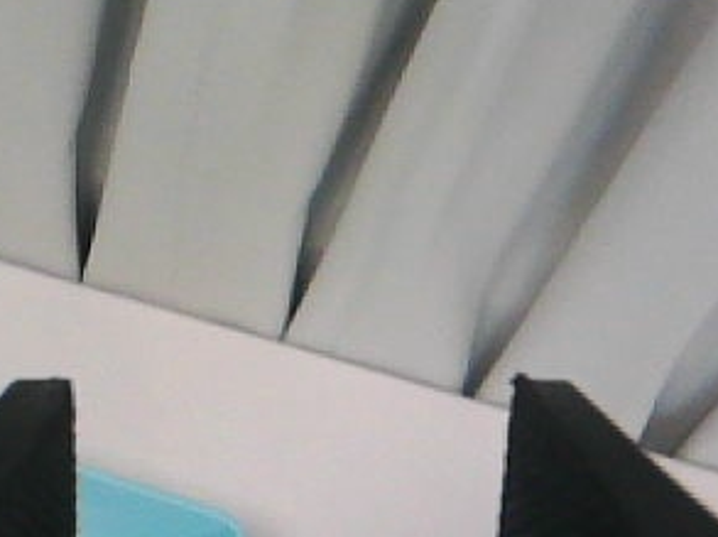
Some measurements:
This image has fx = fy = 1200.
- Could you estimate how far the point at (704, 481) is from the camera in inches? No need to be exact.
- 29 inches
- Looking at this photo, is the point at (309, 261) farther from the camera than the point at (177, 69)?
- yes
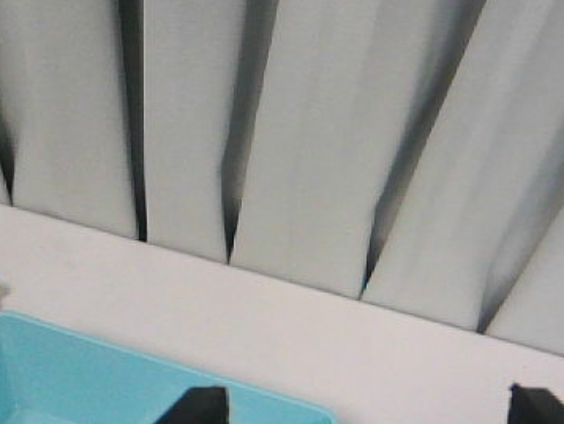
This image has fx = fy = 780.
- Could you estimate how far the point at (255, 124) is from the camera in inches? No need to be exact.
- 24 inches
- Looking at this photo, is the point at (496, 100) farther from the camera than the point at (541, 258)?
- no
